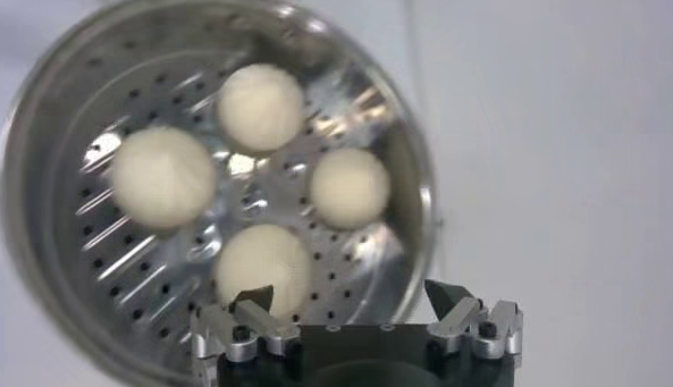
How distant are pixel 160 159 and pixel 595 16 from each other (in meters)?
0.485

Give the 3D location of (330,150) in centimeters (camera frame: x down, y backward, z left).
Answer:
(-4.0, -35.7, 0.5)

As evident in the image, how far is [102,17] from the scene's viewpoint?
23.7 cm

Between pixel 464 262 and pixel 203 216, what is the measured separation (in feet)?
0.977

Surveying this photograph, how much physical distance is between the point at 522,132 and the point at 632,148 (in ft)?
0.367

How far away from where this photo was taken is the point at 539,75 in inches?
18.28

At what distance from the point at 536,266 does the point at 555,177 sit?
10.5cm

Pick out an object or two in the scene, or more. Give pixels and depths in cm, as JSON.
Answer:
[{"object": "steamer", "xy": [44, 274], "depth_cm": 20.9}]

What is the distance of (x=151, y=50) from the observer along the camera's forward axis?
0.302 meters

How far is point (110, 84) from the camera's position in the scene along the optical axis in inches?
11.41

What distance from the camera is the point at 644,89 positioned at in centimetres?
41.7

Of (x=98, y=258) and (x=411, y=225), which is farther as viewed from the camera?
(x=411, y=225)

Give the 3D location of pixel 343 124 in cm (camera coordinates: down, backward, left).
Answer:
(-6.7, -36.9, -0.7)

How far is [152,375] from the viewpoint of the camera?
0.234 m

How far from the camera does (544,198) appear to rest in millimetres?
435

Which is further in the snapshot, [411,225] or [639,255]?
[639,255]

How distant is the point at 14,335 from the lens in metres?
0.315

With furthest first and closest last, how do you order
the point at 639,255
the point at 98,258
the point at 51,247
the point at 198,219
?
the point at 639,255, the point at 198,219, the point at 98,258, the point at 51,247
